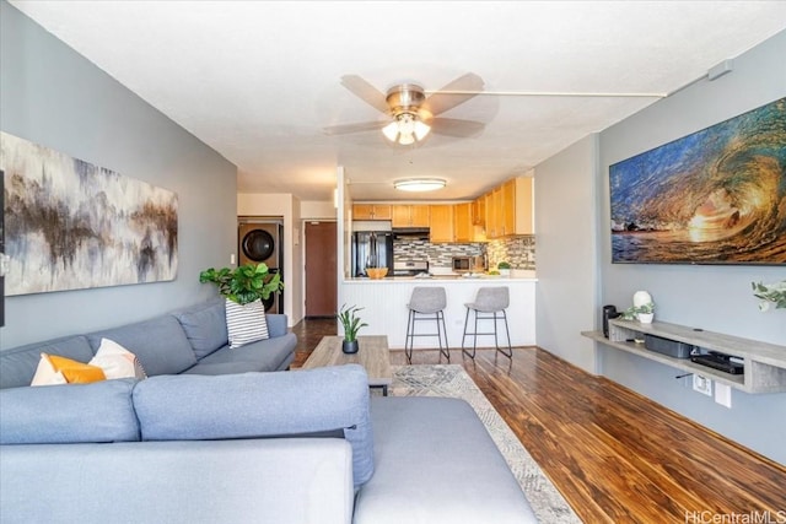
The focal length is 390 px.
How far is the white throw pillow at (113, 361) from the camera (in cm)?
176.5
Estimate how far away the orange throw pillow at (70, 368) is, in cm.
150.1
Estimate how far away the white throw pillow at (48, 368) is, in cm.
142.0
